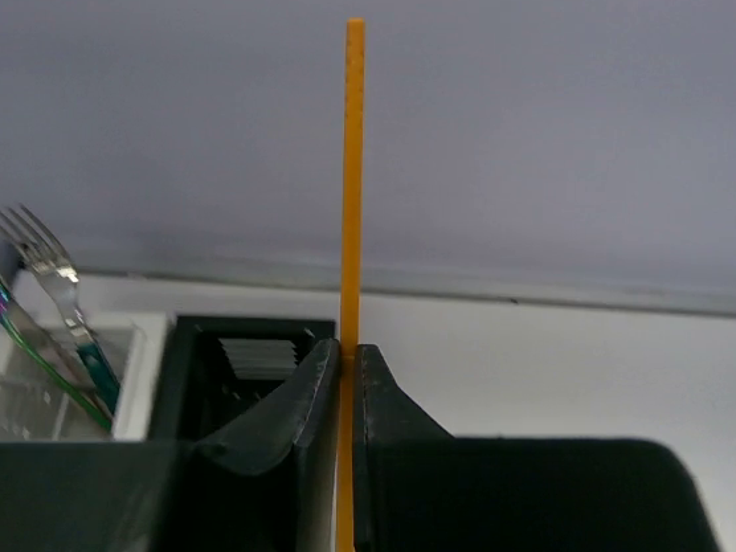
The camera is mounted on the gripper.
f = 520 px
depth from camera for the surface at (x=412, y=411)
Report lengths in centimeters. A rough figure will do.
9 cm

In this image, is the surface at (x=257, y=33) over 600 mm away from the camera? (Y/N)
N

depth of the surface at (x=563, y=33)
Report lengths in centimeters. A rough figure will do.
31 cm

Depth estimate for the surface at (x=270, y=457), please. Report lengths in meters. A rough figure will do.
0.07 m

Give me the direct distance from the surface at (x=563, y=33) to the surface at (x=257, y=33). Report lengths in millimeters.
184 mm

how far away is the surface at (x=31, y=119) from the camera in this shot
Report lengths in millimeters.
384 mm

